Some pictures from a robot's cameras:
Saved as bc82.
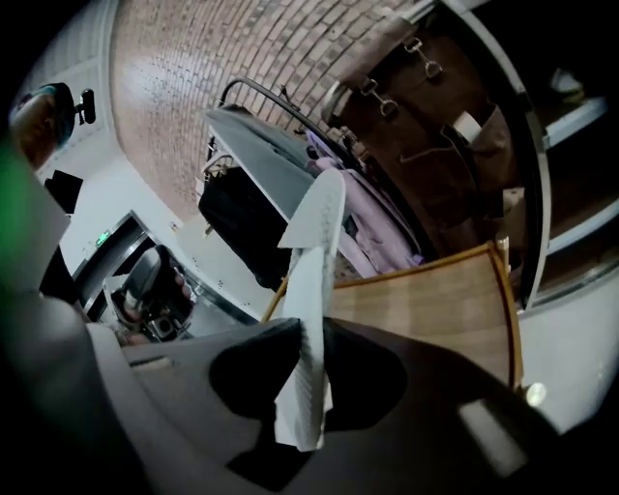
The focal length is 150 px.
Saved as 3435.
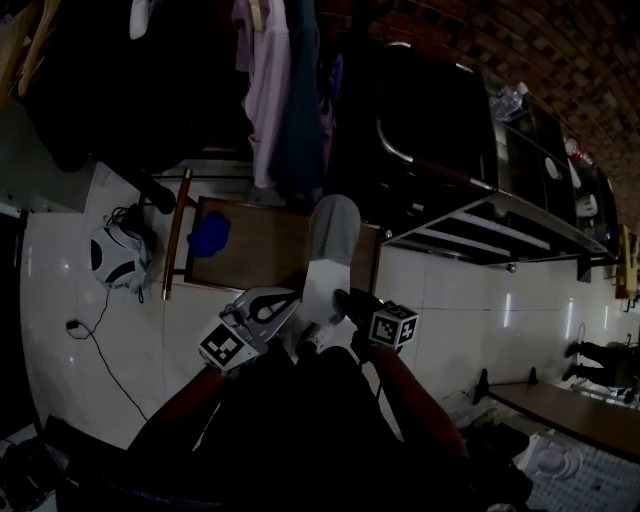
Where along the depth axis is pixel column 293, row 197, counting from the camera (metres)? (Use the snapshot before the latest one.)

0.339

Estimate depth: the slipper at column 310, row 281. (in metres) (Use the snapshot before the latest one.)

0.109

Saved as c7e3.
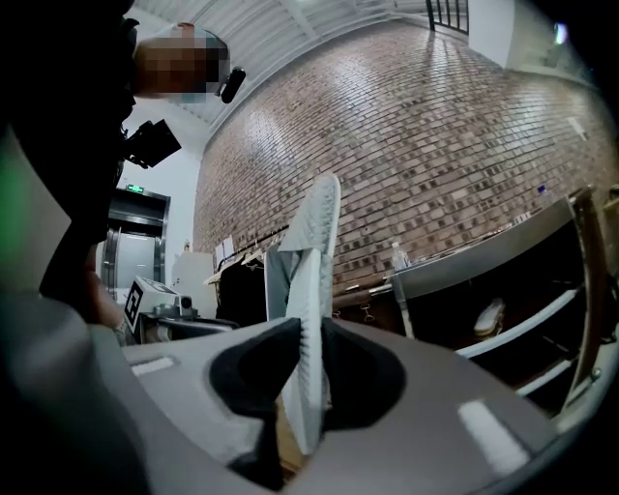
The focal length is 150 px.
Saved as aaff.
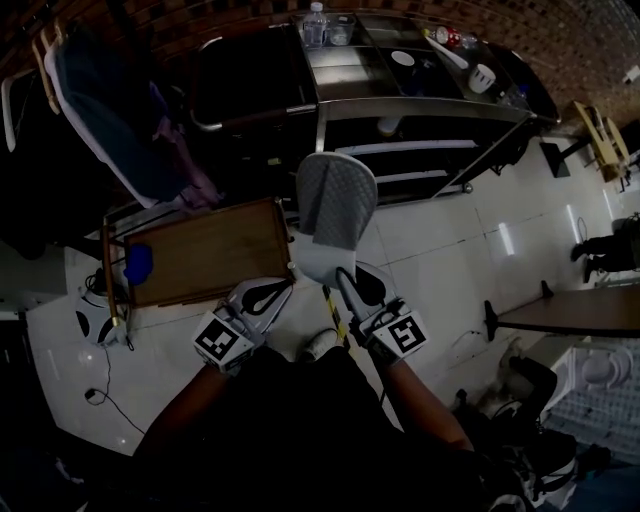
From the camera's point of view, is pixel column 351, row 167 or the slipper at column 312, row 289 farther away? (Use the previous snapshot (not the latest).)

pixel column 351, row 167

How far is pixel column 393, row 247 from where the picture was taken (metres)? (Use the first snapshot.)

0.398

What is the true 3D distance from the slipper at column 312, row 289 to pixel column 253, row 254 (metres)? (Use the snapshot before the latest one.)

0.902

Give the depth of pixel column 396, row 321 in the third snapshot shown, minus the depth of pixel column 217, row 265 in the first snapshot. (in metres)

-1.157

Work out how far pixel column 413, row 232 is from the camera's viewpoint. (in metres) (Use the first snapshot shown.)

0.437

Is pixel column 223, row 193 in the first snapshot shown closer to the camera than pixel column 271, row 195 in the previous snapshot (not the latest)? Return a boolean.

true

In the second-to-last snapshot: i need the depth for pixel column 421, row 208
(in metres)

0.722

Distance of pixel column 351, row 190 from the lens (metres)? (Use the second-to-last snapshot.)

0.947

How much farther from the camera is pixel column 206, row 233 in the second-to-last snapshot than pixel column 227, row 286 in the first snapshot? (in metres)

0.432

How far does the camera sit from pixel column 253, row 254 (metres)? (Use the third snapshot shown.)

0.925

